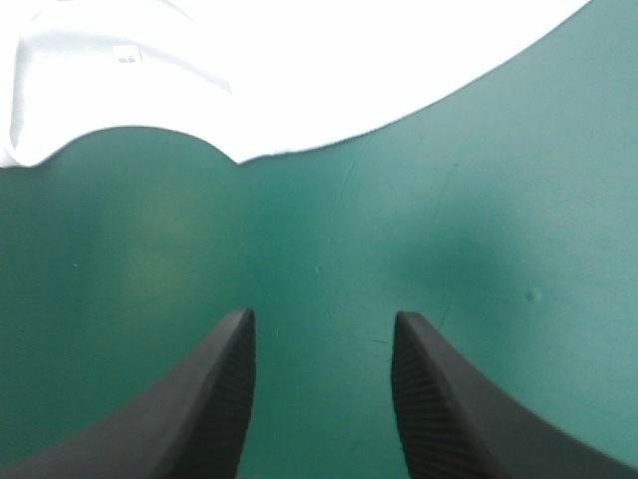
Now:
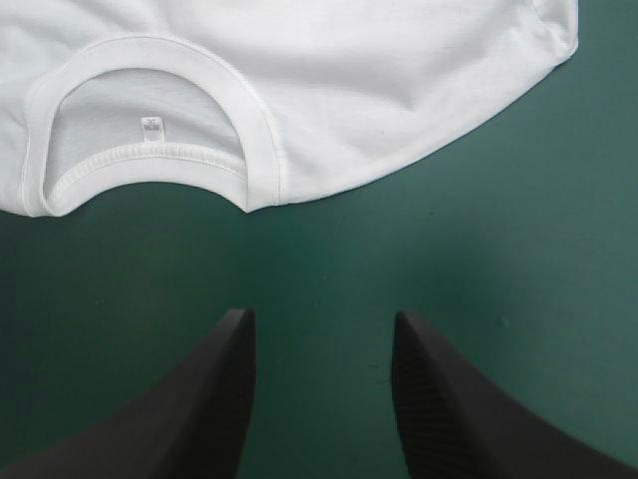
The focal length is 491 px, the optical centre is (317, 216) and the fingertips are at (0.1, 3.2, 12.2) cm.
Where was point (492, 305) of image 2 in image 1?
[523, 276]
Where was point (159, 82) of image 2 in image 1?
[134, 3]
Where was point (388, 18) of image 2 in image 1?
out of view
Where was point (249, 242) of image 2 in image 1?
[241, 199]
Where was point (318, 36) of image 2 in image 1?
out of view
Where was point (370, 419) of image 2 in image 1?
[374, 400]
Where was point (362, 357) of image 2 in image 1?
[367, 332]
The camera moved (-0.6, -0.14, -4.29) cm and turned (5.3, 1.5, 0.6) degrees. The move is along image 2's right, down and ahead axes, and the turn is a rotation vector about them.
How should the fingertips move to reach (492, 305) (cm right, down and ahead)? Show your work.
In image 1: (523, 276)
Lens distortion: small
Corrected for the turn = (523, 276) rotated by (-5.3, -1.5, -0.6) degrees = (512, 320)
Shift in x = 512 − 492 = 20 px
Pixels from centre = 512 − 317 = 195 px
Depth = (focal length × move right − pixels from centre × move ahead) ÷ shift = (491 × (-0.6) − 195 × (-4.29)) ÷ 20 = (-294.6 − (-836.55)) ÷ 20 = 541.95 ÷ 20 = 27.1 cm
Right of the camera = (x − centre x) × depth ÷ focal length = (492 − 317) × 27.1 ÷ 491 = 9.7 cm
Down from the camera = (y − centre y) × depth ÷ focal length = (305 − 216) × 27.1 ÷ 491 = 4.9 cm
From the fingertips = (right, down, depth) − fingertips = (9.7, 4.9, 27.1) − (0.1, 3.2, 12.2) = (9.6, 1.7, 14.9) cm
Between the fingers? no
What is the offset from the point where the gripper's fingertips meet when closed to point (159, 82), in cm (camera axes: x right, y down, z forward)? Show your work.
In image 1: (134, 3)
Lens distortion: small
Corrected for the turn = (134, 3) rotated by (-5.3, -1.5, -0.6) degrees = (124, 55)
Shift in x = 124 − 159 = -35 px
Pixels from centre = 124 − 317 = -193 px
Depth = (focal length × move right − pixels from centre × move ahead) ÷ shift = (491 × (-0.6) − (-193) × (-4.29)) ÷ (-35) = (-294.6 − 827.97) ÷ (-35) = -1122.57 ÷ (-35) = 32.1 cm
Right of the camera = (x − centre x) × depth ÷ focal length = (159 − 317) × 32.1 ÷ 491 = -10.3 cm
Down from the camera = (y − centre y) × depth ÷ focal length = (82 − 216) × 32.1 ÷ 491 = -8.8 cm
From the fingertips = (right, down, depth) − fingertips = (-10.3, -8.8, 32.1) − (0.1, 3.2, 12.2) = (-10.4, -12.0, 19.9) cm
Between the fingers? no
